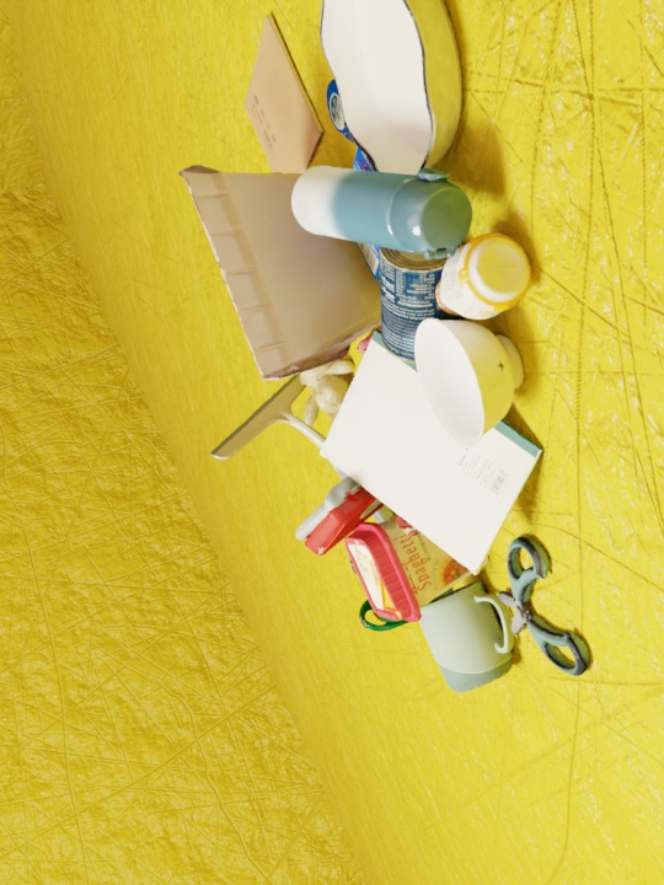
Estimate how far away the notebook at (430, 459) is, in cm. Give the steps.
Edge pixels: (342, 402), (510, 512)
Physical size across the line of sight ≈ 19.2 cm
Apparent size = √((510 − 342)² + (512 − 402)²) = 201 px
Focal length ≈ 1130 px
Distance = focal length × physical size ÷ apparent size = 1130 × 19.2 ÷ 201 = 107.9 cm
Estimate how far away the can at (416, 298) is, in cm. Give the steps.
Edge pixels: (415, 253), (407, 361)
Physical size across the line of sight ≈ 9.9 cm
Apparent size = √((415 − 407)² + (361 − 253)²) = 108 px
Distance = focal length × physical size ÷ apparent size = 1130 × 9.9 ÷ 108 = 103.6 cm
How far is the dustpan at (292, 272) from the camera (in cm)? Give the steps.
Edge pixels: (201, 165), (285, 378)
Physical size across the line of sight ≈ 24.4 cm
Apparent size = √((285 − 201)² + (378 − 165)²) = 229 px
Distance = focal length × physical size ÷ apparent size = 1130 × 24.4 ÷ 229 = 120.4 cm
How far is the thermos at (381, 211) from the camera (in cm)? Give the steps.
Edge pixels: (291, 197), (470, 222)
Physical size across the line of sight ≈ 15.5 cm
Apparent size = √((470 − 291)² + (222 − 197)²) = 181 px
Distance = focal length × physical size ÷ apparent size = 1130 × 15.5 ÷ 181 = 96.8 cm
